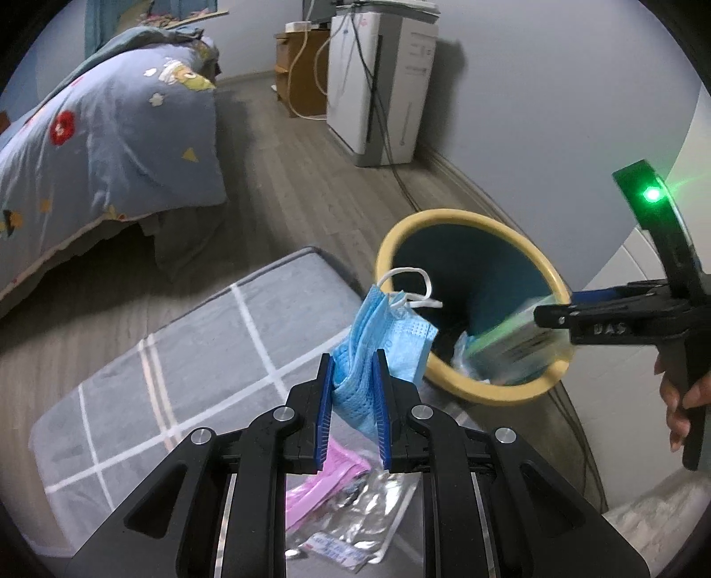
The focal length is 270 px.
Q1. What's the spatial distance between the spot at pixel x=565, y=156 and the spot at pixel x=141, y=171 (cm)?
A1. 91.1 cm

Q2. What's the camera's distance to the spot at pixel x=305, y=396 (cm)?
A2. 8.4 cm

Q3. In this picture, how far from the camera is the spot at pixel x=225, y=350 (cm)?
A3. 24.6 cm

Q4. From this vantage point, how far off is the spot at pixel x=530, y=201 (cm)?
A4. 60.2 cm

Q5. hey which is further back, the spot at pixel x=141, y=171 or the spot at pixel x=565, y=156
A5. the spot at pixel x=565, y=156

Q6. Range to the spot at pixel x=350, y=158 (cm)?
A6. 93.5 cm

Q7. How far is the spot at pixel x=480, y=110 from me, looking through this camera (cm)?
A7. 62.6 cm

